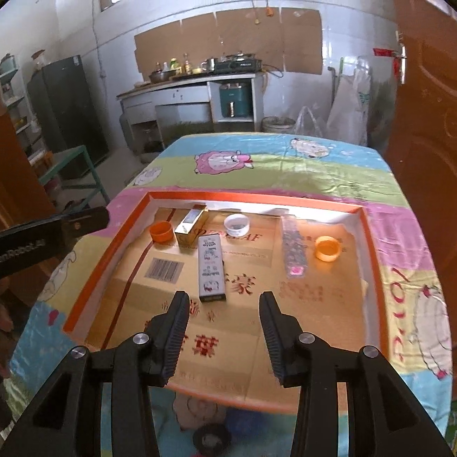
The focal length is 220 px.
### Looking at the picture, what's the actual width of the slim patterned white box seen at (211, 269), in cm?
I'd say 2.6 cm.

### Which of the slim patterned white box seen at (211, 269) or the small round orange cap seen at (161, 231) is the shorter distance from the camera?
The slim patterned white box, it seems.

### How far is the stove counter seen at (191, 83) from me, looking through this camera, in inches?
It's 49.8 in away.

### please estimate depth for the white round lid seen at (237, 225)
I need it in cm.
27.1 cm.

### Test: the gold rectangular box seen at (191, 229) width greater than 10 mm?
yes

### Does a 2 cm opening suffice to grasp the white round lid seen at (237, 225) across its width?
no

